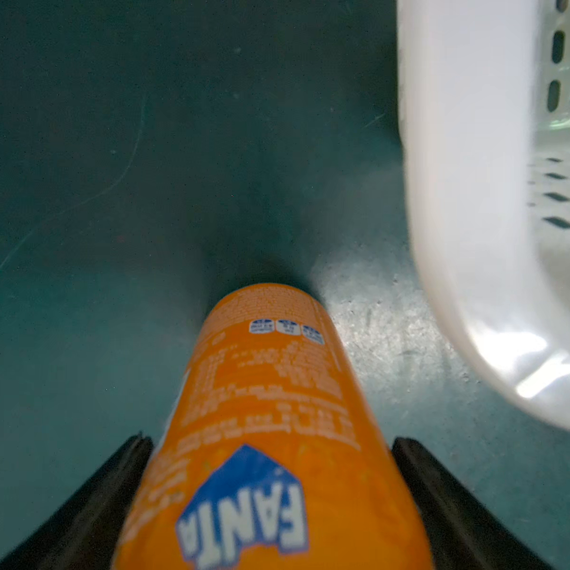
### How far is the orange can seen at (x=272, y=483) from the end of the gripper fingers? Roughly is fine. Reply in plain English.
The distance separating the orange can seen at (x=272, y=483) from the fingertips is 4 centimeters.

